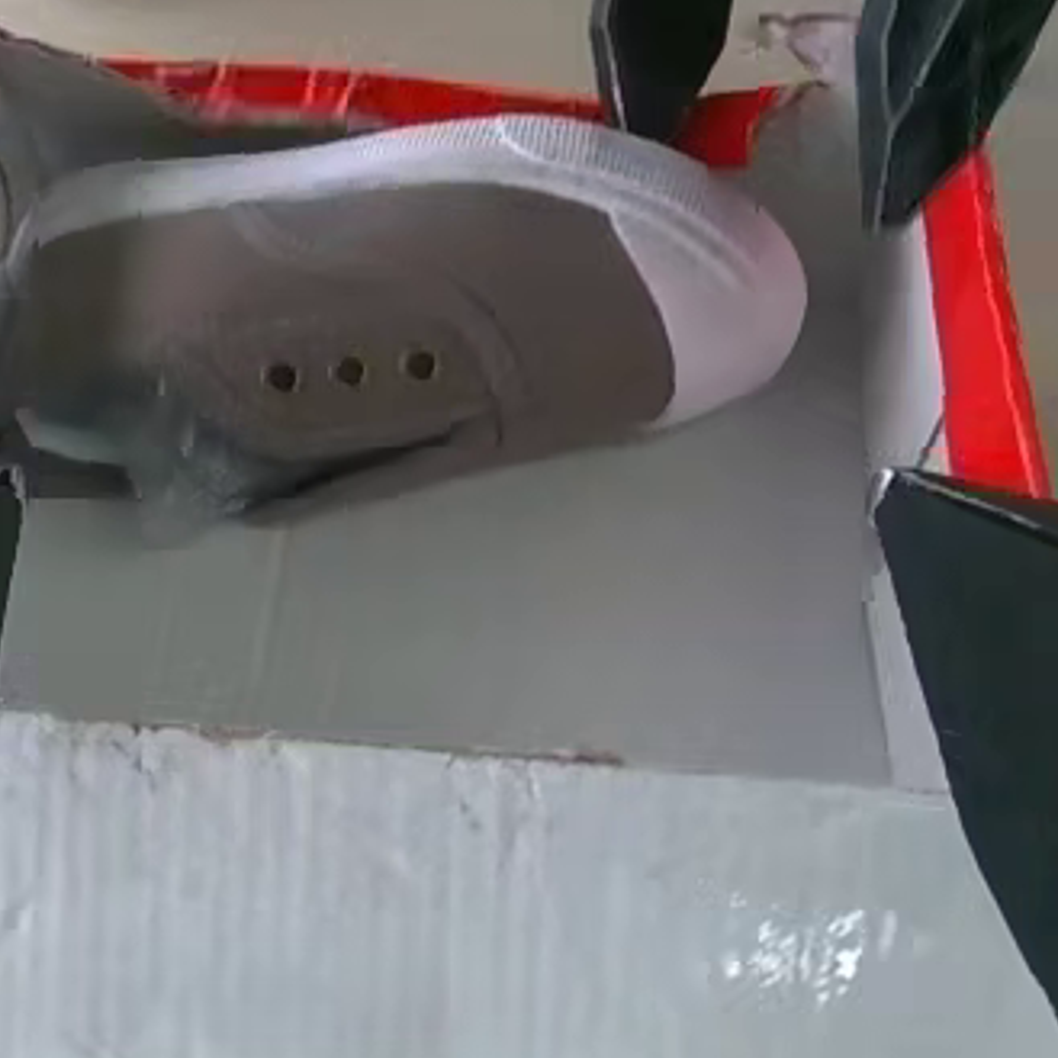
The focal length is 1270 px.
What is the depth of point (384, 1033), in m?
0.170
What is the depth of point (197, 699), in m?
0.263
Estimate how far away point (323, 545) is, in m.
0.277
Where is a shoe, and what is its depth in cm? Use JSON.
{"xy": [387, 310], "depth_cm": 24.3}
